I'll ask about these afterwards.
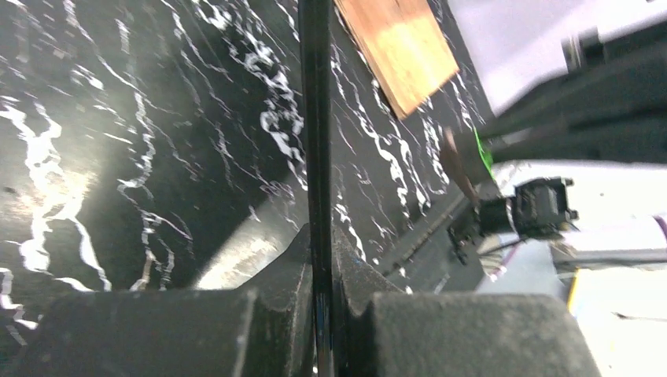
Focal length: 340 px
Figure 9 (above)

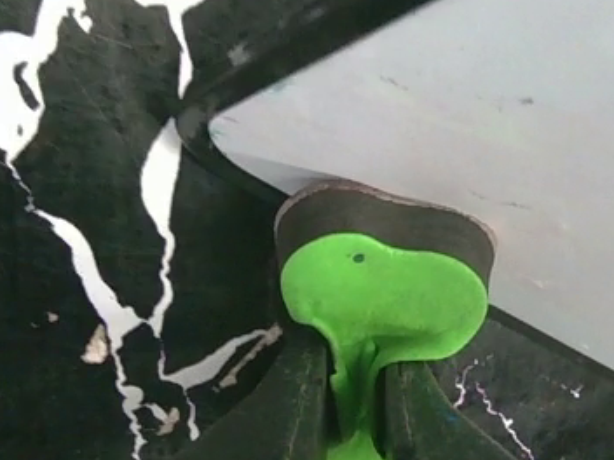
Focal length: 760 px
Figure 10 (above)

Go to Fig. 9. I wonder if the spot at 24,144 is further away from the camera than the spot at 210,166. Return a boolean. false
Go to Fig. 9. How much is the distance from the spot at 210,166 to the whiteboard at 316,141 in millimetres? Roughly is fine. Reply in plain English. The actual distance between the spot at 210,166 and the whiteboard at 316,141 is close to 249mm.
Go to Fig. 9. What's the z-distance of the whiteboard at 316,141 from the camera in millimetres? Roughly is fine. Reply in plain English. Seen from the camera, the whiteboard at 316,141 lies at a depth of 76mm.
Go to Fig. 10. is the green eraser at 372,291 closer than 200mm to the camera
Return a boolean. true
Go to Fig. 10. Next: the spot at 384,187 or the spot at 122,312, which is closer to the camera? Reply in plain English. Looking at the spot at 384,187 and the spot at 122,312, what sits nearer the lens is the spot at 384,187.
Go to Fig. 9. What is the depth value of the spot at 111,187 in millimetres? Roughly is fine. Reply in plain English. From the lens, the spot at 111,187 is about 251mm away.
